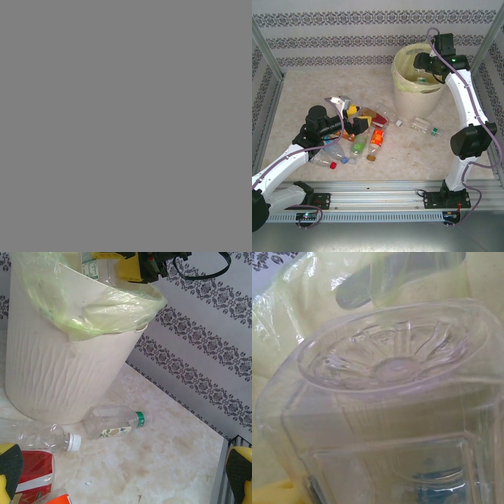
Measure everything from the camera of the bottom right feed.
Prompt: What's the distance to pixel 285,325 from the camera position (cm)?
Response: Roughly 18.3 centimeters.

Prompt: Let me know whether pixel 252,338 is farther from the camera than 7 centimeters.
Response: yes

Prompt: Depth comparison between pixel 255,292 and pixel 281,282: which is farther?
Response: Pixel 255,292, it's more distant.

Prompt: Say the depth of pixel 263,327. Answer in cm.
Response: The depth is 17.8 centimeters.

